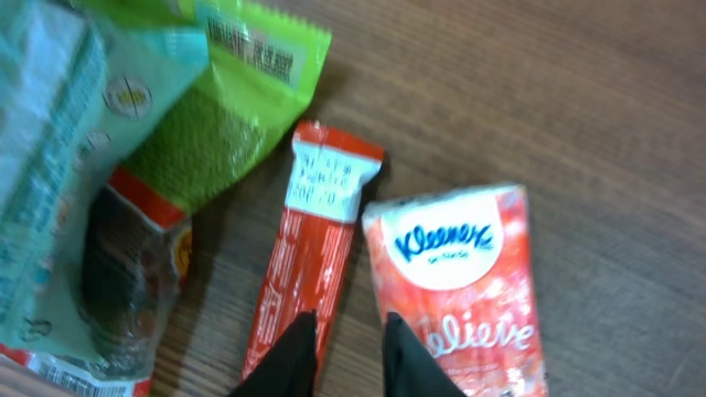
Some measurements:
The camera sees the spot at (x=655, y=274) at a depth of 0.135 metres.
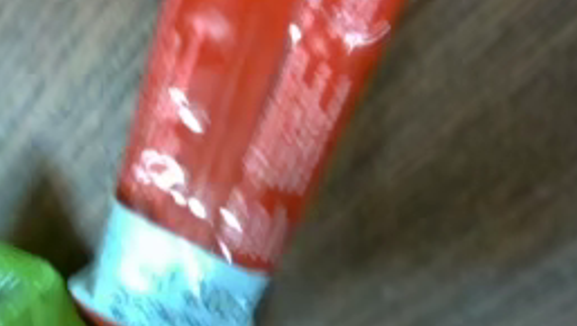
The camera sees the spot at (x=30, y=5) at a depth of 0.112 metres.
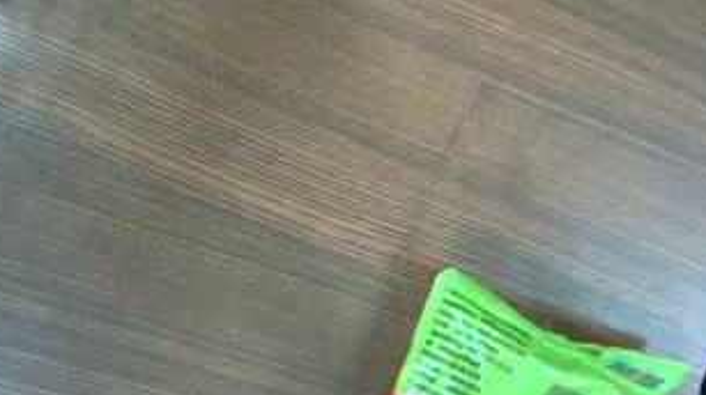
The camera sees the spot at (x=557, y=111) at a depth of 0.361 metres.
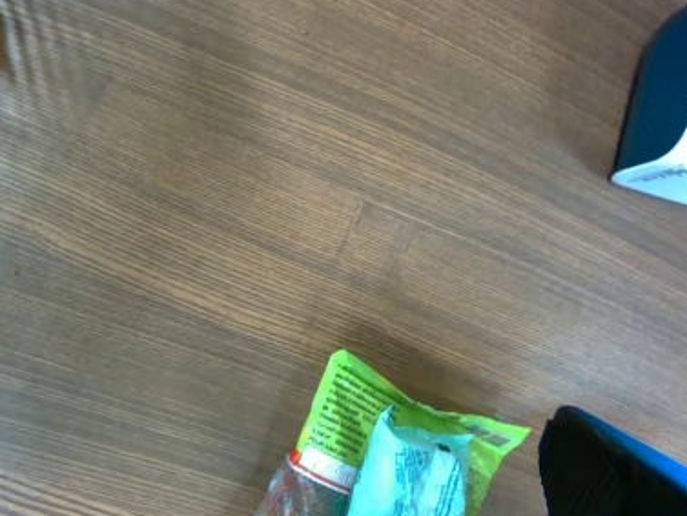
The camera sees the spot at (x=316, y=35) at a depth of 0.342 metres.
